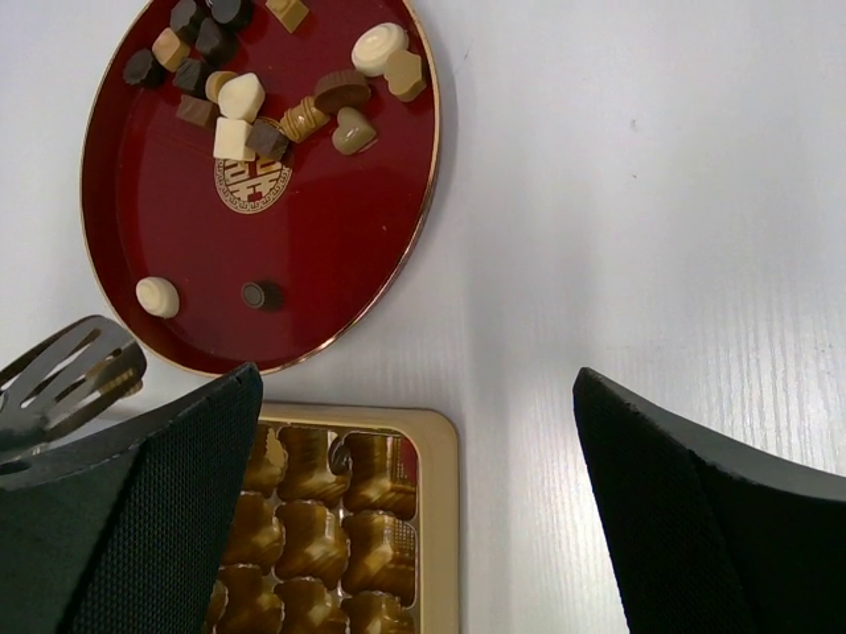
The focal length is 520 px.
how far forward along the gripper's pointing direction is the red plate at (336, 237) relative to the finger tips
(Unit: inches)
Looks like 6.9 inches.
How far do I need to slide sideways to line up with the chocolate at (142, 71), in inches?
That's 8.5 inches to the left.
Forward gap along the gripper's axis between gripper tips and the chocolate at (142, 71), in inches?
12.3 inches forward.
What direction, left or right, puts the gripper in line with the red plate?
Left, that's it.
